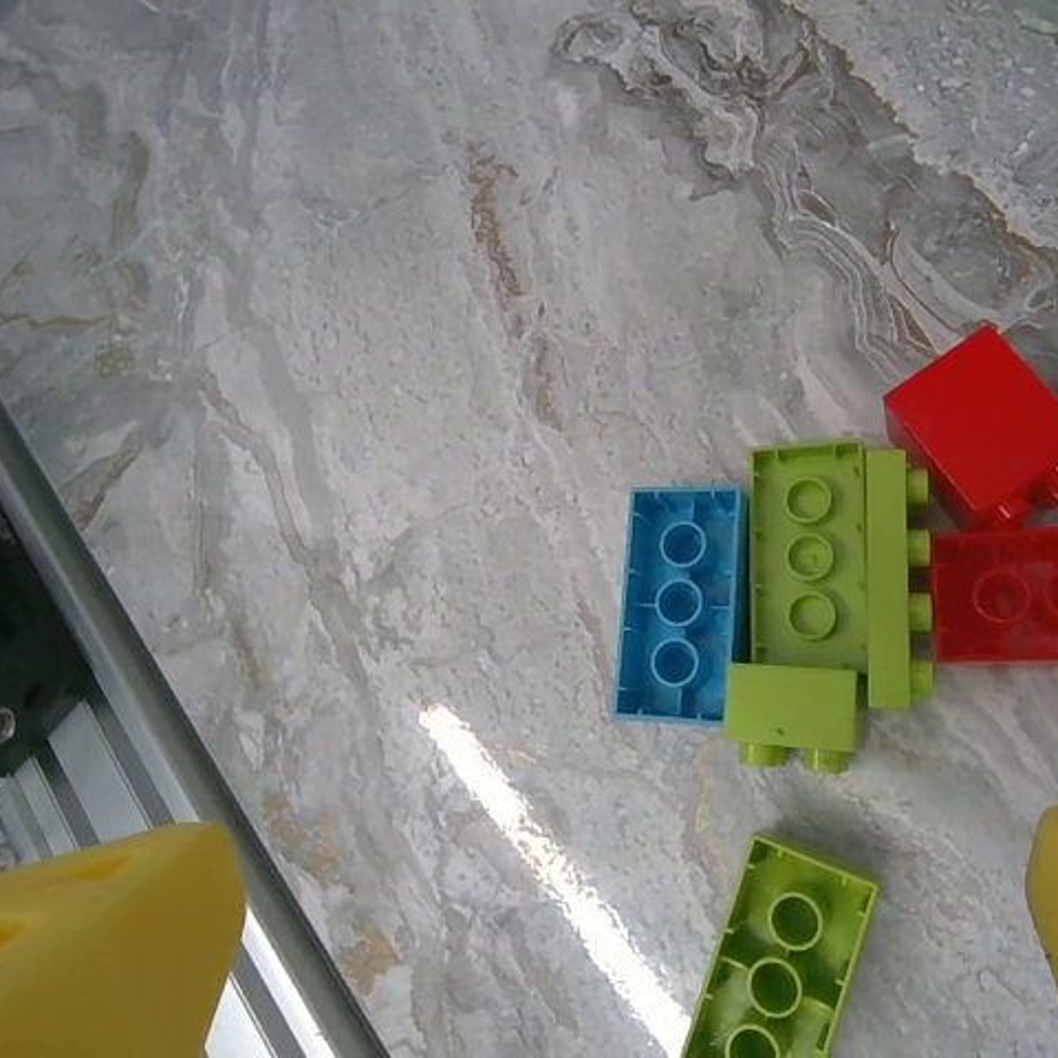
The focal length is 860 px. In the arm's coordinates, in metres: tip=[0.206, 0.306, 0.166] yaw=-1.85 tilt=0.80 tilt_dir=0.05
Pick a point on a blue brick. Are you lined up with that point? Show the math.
Blue brick: at (682, 594)
Spot straight below the gripper: (815, 821)
Error right in the image: about -0.029 m
Error up in the image: about 0.060 m
Image right, in the arm's axes = (cos(yaw), sin(yaw)) = (cos(-1.85), sin(-1.85)) = (-0.276, -0.961)
Image up, in the arm's axes = (-sin(yaw), cos(yaw)) = (0.961, -0.276)
Move = error right * image right + error up * image up = -0.029 * (-0.276, -0.961) + 0.060 * (0.961, -0.276) = (0.066, 0.011) m
New position = tip + move = (0.206, 0.306) + (0.066, 0.011) = (0.272, 0.317) m
Distance to move = sqrt(0.066^2 + 0.011^2) = 0.067 m
Lined up (within 0.02 m)? 0.067 >= 0.02, so no
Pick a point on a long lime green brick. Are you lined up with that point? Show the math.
Long lime green brick: at (801, 913)
Spot straight below the gripper: (815, 821)
Error right in the image: about -0.003 m
Error up in the image: about -0.021 m
Image right, in the arm's axes = (cos(yaw), sin(yaw)) = (cos(-1.85), sin(-1.85)) = (-0.276, -0.961)
Image up, in the arm's axes = (-sin(yaw), cos(yaw)) = (0.961, -0.276)
Move = error right * image right + error up * image up = -0.003 * (-0.276, -0.961) + (-0.021) * (0.961, -0.276) = (-0.019, 0.009) m
New position = tip + move = (0.206, 0.306) + (-0.019, 0.009) = (0.187, 0.315) m
Distance to move = sqrt((-0.019)^2 + 0.009^2) = 0.021 m
Lined up (within 0.02 m)? 0.021 >= 0.02, so no
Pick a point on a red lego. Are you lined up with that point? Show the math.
Red lego: at (1001, 446)
Spot straight below the gripper: (815, 821)
Error right in the image: about 0.057 m
Error up in the image: about 0.086 m
Image right, in the arm's axes = (cos(yaw), sin(yaw)) = (cos(-1.85), sin(-1.85)) = (-0.276, -0.961)
Image up, in the arm's axes = (-sin(yaw), cos(yaw)) = (0.961, -0.276)
Move = error right * image right + error up * image up = 0.057 * (-0.276, -0.961) + 0.086 * (0.961, -0.276) = (0.067, -0.079) m
New position = tip + move = (0.206, 0.306) + (0.067, -0.079) = (0.273, 0.227) m
Distance to move = sqrt(0.067^2 + (-0.079)^2) = 0.104 m
Lined up (within 0.02 m)? 0.104 >= 0.02, so no
